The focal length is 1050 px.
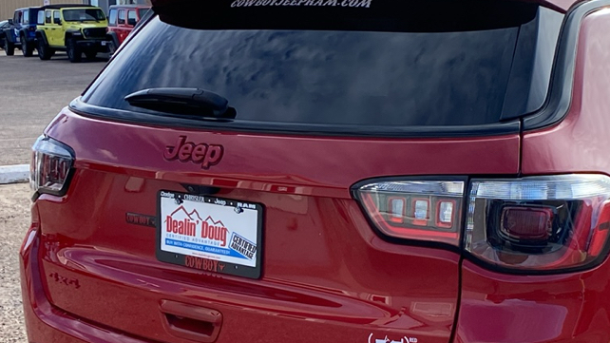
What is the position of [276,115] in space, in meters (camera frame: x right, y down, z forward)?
(-0.06, -0.13, 2.54)

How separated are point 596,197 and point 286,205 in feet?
2.28

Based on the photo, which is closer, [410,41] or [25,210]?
[410,41]

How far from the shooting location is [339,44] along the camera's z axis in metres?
2.58

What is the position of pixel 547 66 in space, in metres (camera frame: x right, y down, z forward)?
(0.54, -0.24, 2.33)

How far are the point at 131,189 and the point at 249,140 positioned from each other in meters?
0.40

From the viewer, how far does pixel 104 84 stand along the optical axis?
311 centimetres

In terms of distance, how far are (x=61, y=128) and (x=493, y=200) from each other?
138cm

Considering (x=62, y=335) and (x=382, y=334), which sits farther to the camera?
(x=62, y=335)

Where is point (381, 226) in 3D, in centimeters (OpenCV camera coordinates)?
(16, 12, 225)

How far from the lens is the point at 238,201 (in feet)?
8.15

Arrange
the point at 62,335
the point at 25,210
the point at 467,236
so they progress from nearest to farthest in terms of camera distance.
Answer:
the point at 467,236, the point at 62,335, the point at 25,210

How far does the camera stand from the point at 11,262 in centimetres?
697

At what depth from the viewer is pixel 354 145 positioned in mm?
2321

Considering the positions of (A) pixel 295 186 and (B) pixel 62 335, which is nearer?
(A) pixel 295 186

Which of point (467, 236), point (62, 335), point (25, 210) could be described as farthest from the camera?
point (25, 210)

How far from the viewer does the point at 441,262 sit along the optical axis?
2.18 metres

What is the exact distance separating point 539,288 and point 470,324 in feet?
0.53

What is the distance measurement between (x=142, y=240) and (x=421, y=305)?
2.70 ft

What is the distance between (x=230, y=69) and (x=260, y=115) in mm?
227

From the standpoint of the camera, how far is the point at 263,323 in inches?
95.7

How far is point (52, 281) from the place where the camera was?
2994 millimetres

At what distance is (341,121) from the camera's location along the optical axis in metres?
2.42
